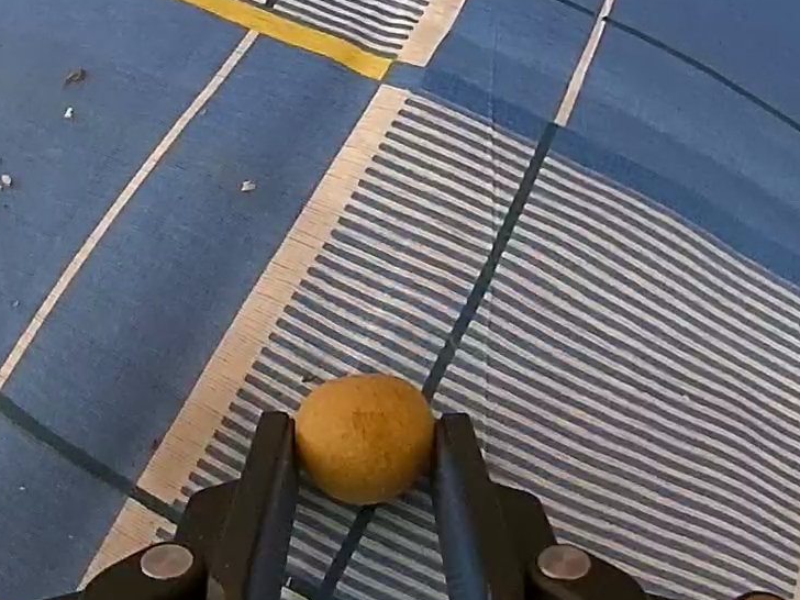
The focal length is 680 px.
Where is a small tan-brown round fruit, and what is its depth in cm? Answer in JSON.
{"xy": [362, 425], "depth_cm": 11.0}
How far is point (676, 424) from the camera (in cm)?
12.7
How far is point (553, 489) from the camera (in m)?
0.12
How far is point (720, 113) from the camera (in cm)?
15.9
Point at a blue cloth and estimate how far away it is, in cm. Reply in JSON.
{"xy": [154, 63], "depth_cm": 15.8}
